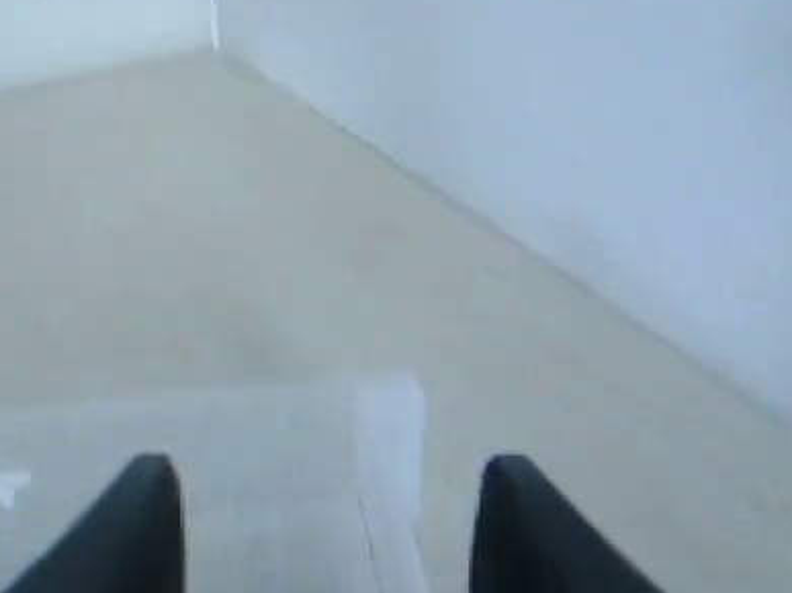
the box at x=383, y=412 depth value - 43.7 cm
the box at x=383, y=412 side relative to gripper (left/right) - right
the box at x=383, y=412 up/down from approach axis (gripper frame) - 14.3 cm down
